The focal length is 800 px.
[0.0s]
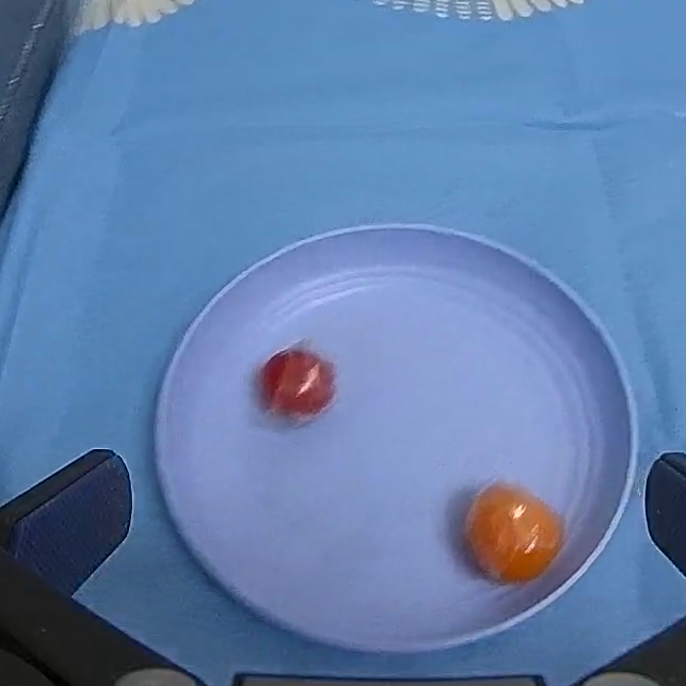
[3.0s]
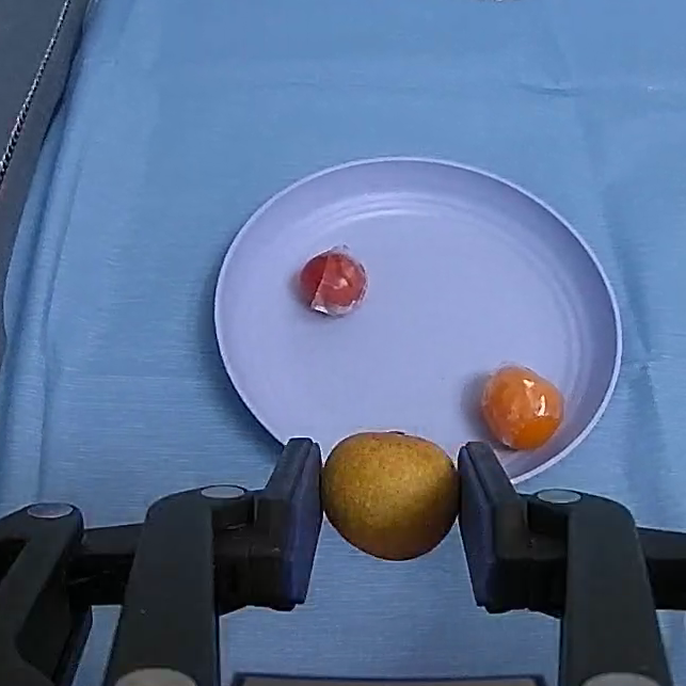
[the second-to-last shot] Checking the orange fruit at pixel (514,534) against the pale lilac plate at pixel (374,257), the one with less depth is the orange fruit.
